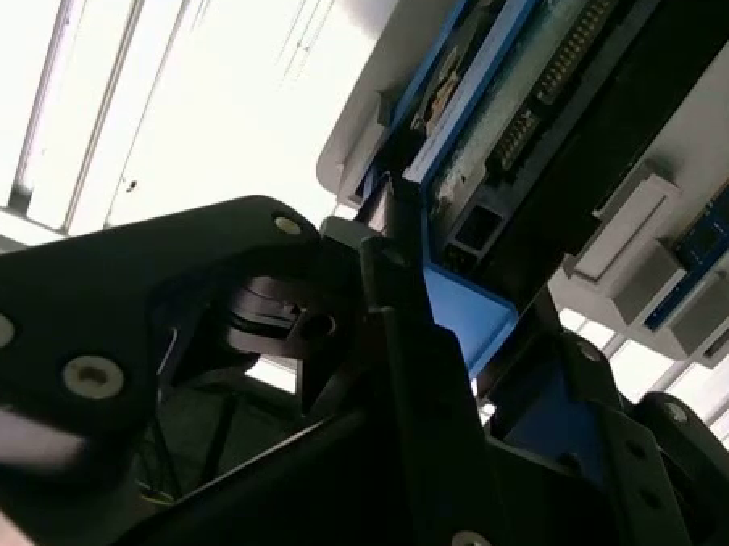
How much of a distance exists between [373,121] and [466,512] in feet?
0.615

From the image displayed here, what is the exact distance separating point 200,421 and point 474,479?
1367mm

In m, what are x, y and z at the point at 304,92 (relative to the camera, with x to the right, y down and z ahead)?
(-0.024, -0.073, 0.262)

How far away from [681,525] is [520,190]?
0.061 m

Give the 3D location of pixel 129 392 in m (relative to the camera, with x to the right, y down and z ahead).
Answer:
(-0.024, 0.012, 0.068)

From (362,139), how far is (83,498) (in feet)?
0.631

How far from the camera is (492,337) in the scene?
0.123 metres

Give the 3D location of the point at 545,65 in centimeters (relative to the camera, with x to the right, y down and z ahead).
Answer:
(3.2, -3.7, 11.2)

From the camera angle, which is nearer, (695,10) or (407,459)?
(407,459)

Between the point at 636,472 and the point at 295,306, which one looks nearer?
the point at 636,472

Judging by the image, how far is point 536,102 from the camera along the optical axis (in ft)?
0.369

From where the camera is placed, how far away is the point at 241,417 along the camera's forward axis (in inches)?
53.98

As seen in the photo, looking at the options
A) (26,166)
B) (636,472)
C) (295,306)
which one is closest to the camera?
(636,472)

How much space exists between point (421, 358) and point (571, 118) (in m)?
0.051

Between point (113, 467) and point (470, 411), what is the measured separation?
42 millimetres

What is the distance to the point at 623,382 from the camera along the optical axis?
32.9cm

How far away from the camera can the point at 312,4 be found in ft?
0.803

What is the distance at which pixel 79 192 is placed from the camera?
29.0cm

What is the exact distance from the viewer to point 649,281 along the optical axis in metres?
0.273

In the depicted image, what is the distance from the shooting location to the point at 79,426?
0.207ft

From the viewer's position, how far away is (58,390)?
0.065m

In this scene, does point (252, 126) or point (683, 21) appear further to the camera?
point (252, 126)

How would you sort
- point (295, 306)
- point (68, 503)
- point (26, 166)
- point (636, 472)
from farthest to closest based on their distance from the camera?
point (26, 166) > point (295, 306) > point (636, 472) > point (68, 503)
